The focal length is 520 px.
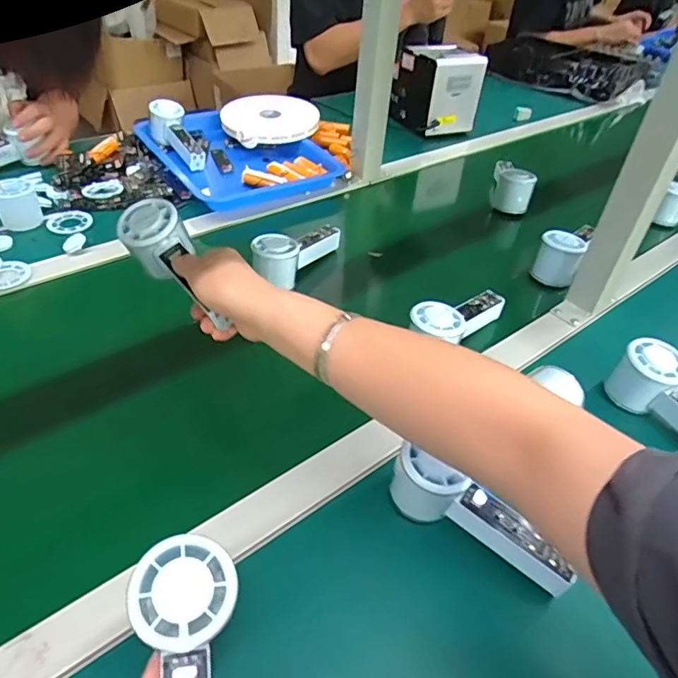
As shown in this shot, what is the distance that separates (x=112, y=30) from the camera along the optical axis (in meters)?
2.296

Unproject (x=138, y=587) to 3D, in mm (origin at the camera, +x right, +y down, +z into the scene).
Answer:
(-109, 136, 286)

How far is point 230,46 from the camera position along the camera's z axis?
231.4 cm

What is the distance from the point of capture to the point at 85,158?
0.789 meters

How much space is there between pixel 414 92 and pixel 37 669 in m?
1.037

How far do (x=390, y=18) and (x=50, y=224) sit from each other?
0.551 m

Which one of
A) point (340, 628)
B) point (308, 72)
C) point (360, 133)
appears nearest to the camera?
point (340, 628)

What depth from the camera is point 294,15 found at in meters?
1.215

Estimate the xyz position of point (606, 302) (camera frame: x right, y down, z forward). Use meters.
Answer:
(0.332, -0.045, 0.650)

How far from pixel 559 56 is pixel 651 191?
1.125 m

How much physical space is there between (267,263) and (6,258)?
337 millimetres

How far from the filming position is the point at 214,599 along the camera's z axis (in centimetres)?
29.1

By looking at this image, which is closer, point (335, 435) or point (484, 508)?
point (484, 508)

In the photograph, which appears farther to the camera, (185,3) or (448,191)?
(185,3)

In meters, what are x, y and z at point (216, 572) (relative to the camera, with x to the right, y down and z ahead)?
(-0.071, 0.134, 0.301)

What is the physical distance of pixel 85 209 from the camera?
0.751 meters

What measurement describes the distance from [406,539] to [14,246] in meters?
0.608

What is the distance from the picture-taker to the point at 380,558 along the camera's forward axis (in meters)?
0.411

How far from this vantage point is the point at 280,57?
2415mm

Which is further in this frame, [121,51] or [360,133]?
[121,51]

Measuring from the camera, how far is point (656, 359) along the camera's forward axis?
0.523 metres

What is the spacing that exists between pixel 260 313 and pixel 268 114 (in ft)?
2.278

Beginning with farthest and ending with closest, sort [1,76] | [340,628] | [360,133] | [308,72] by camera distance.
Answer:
1. [308,72]
2. [1,76]
3. [360,133]
4. [340,628]
